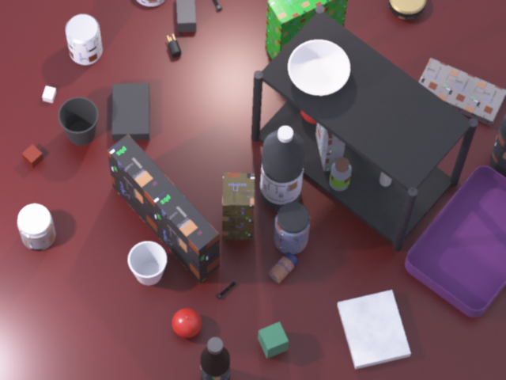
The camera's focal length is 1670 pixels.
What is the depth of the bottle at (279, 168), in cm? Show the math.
Actual size ~ 8.5 cm
Edge pixels: (262, 167), (303, 170)
Apparent size = sqrt((303 - 262)**2 + (170 - 167)**2) = 41 px
Depth = focal length * actual size / apparent size = 1670 * 8.5 / 41 = 346.2 cm
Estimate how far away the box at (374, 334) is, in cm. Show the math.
Actual size ~ 14.6 cm
Edge pixels: (364, 296), (383, 362)
Apparent size = sqrt((383 - 364)**2 + (362 - 296)**2) = 69 px
Depth = focal length * actual size / apparent size = 1670 * 14.6 / 69 = 353.4 cm
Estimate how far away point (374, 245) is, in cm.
359.1
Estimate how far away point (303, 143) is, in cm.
341.7
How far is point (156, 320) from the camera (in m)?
3.516
